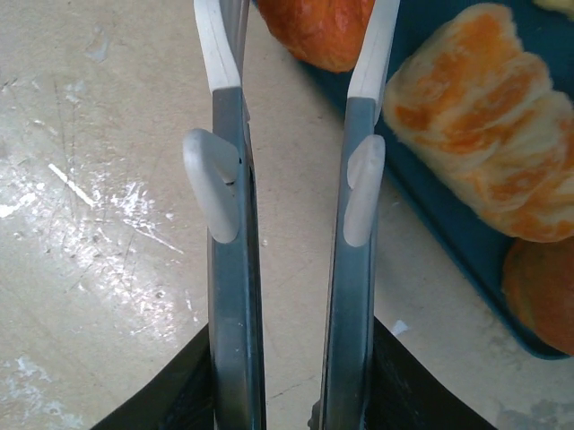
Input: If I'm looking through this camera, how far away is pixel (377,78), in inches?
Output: 3.3 inches from the camera.
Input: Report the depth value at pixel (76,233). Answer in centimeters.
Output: 17.0 centimeters from the camera.
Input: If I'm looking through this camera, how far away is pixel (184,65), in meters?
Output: 0.163 meters, roughly.
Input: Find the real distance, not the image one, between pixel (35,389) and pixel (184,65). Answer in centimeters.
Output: Approximately 18.1 centimeters.
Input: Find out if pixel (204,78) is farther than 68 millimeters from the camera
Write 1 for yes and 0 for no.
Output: 1
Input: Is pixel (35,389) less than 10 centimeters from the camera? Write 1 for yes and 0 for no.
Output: 0
